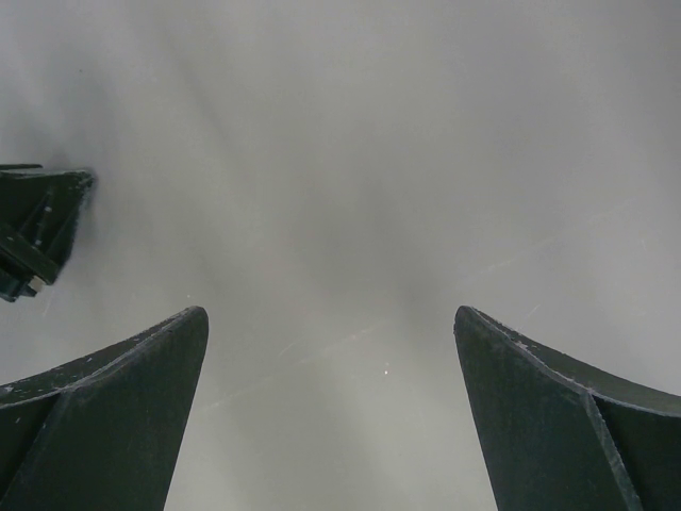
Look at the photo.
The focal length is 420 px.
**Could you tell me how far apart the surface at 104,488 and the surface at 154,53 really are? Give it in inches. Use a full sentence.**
In the real scene, the surface at 104,488 and the surface at 154,53 are separated by 10.9 inches, point to point.

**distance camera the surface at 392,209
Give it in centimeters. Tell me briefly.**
The surface at 392,209 sits 25.6 centimeters from the camera.

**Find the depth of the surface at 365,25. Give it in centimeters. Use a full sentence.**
The surface at 365,25 lies at roughly 25.2 centimeters from the camera.

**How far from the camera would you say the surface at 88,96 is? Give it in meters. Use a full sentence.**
From the viewpoint of this photo, the surface at 88,96 is 0.288 meters away.

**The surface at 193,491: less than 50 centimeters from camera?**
Yes.

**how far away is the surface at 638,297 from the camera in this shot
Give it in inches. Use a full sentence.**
Relative to the camera, the surface at 638,297 sits at a depth of 9.2 inches.

